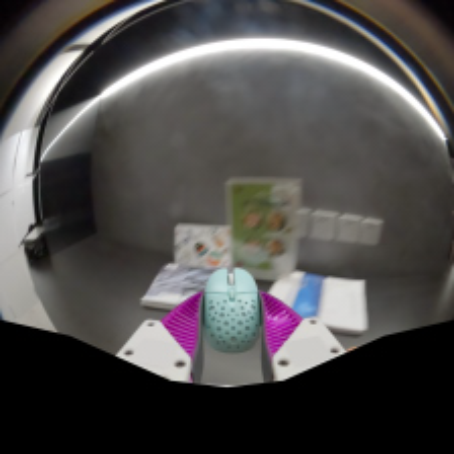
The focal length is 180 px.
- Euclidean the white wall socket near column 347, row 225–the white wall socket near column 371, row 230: 0.113 meters
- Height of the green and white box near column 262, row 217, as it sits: 0.290 meters
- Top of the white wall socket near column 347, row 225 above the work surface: 0.194 meters
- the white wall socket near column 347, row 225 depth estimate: 0.502 meters
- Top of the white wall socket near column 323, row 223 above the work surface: 0.200 meters
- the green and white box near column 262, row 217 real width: 0.197 meters
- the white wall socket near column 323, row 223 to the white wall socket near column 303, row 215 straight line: 0.077 meters
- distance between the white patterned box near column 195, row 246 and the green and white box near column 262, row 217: 0.268 meters
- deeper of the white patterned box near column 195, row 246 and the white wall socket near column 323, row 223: The white patterned box
